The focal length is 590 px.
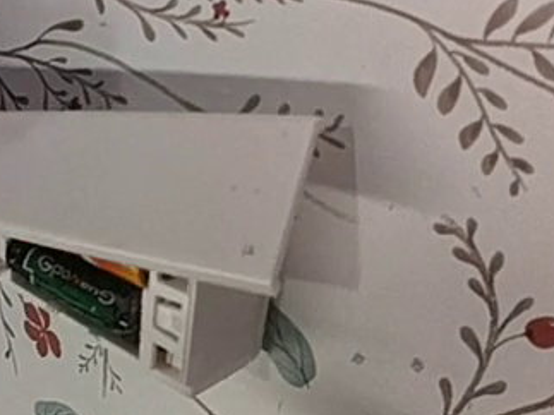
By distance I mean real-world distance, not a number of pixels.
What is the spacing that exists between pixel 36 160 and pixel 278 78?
49mm

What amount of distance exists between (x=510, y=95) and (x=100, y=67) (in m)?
0.09

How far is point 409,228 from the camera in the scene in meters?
0.09

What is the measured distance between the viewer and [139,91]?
0.401 feet

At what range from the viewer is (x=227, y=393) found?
0.12 m

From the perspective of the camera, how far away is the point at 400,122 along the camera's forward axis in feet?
0.30

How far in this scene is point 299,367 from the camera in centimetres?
11.0

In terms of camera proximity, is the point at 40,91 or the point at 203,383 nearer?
the point at 203,383

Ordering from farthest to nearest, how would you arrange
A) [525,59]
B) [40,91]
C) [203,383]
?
[40,91]
[203,383]
[525,59]

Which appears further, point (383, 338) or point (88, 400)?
point (88, 400)

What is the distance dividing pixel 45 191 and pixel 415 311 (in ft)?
0.23

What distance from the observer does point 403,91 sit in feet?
0.30

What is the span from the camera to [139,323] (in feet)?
0.33

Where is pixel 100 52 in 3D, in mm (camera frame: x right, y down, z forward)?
(-40, -36, 127)

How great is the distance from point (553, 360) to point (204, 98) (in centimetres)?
7.9

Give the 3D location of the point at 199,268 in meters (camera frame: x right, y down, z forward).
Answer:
(-0.011, 0.009, 0.085)

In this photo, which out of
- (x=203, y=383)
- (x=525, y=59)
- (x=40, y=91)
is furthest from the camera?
(x=40, y=91)

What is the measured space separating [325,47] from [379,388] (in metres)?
0.06

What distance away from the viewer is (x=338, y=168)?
3.92 inches

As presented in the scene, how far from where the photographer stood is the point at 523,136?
82mm

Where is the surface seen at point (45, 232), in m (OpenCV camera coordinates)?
(-0.042, 0.004, 0.100)

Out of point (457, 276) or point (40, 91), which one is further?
point (40, 91)
